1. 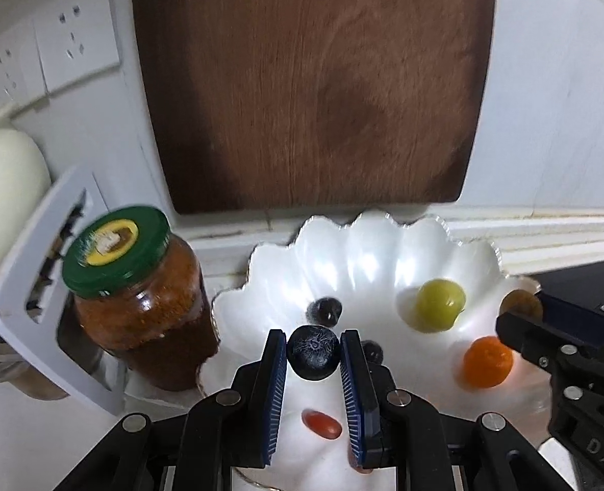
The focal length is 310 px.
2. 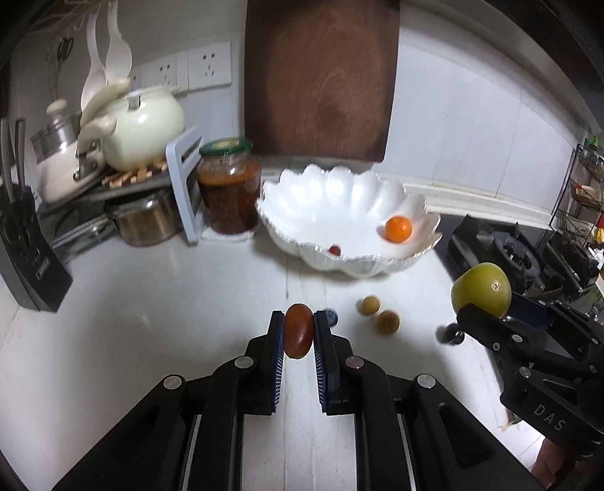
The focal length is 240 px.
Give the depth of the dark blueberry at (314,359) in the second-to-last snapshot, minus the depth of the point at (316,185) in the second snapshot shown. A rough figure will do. -34 centimeters
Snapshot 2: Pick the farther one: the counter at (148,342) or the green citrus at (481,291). the counter
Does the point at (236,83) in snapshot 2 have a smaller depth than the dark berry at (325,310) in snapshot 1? no
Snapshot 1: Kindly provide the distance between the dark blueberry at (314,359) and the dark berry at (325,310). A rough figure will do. 16 centimeters
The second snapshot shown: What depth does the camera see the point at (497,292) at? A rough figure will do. 11 centimeters
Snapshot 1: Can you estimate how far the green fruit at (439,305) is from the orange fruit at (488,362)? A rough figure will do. 7 centimeters
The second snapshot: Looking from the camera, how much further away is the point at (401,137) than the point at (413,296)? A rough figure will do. 14 centimeters
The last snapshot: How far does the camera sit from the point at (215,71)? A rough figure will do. 33 centimeters
